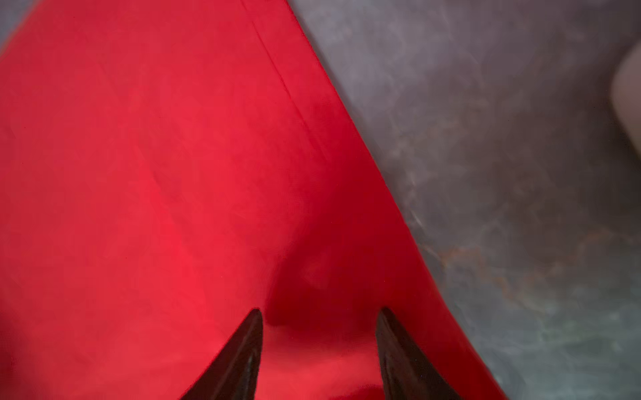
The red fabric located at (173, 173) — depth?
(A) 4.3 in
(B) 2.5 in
(A)
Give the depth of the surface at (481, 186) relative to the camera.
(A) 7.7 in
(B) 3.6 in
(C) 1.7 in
(B)
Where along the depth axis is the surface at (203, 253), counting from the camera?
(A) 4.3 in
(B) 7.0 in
(A)
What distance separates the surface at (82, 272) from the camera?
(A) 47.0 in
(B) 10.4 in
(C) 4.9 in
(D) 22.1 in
(C)
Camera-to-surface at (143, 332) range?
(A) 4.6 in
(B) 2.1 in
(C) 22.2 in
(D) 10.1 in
(A)
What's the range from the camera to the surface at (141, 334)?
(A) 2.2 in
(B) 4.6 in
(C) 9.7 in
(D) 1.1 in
(B)
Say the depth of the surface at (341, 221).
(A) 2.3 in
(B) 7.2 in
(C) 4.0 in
(C)
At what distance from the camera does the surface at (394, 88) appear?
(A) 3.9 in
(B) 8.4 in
(A)
